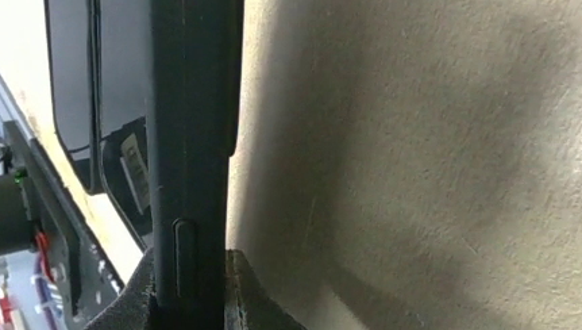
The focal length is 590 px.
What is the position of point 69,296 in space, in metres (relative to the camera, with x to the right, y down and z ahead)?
(-0.158, 0.094, 0.395)

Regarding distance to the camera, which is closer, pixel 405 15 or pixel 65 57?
pixel 405 15

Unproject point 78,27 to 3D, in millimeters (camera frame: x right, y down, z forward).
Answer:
(-93, -60, 250)

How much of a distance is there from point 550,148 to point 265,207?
0.293ft

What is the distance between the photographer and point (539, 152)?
99 mm

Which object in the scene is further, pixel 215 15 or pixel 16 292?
pixel 16 292

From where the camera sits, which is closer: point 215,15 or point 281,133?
point 215,15

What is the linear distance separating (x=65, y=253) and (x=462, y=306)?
320 millimetres

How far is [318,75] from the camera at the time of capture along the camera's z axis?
141 mm

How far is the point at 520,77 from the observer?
10.0cm

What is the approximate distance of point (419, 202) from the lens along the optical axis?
12.2 centimetres

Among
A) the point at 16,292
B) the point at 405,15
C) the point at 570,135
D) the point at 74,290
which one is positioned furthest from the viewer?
the point at 16,292

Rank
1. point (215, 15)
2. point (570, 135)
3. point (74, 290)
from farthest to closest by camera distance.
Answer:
1. point (74, 290)
2. point (570, 135)
3. point (215, 15)

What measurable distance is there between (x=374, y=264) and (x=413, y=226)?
0.02 metres

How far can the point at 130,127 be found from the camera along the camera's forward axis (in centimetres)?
22.3

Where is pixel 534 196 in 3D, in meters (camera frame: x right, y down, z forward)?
(0.039, 0.005, 0.101)

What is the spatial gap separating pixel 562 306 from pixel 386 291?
0.04 meters

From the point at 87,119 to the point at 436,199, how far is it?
0.19m

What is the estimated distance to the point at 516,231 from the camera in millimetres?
105

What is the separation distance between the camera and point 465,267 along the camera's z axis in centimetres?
11.5

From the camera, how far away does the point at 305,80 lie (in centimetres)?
14.5

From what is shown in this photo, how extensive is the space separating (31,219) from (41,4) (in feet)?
0.53

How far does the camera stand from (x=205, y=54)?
0.251 feet
